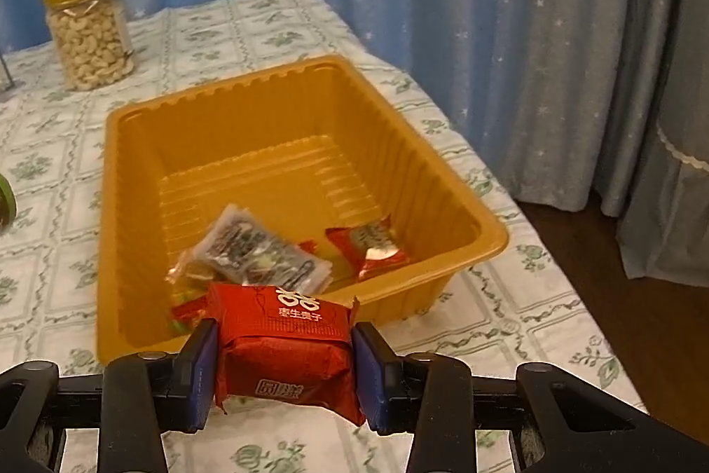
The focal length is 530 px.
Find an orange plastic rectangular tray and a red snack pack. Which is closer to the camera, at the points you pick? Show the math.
Orange plastic rectangular tray: pixel (305, 145), depth: about 45.4 cm
Red snack pack: pixel (285, 347), depth: about 12.2 cm
Comparison: 12.2 < 45.4
Closer to the camera: red snack pack
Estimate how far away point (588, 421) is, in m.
0.070
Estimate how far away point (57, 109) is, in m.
0.579
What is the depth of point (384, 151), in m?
0.357
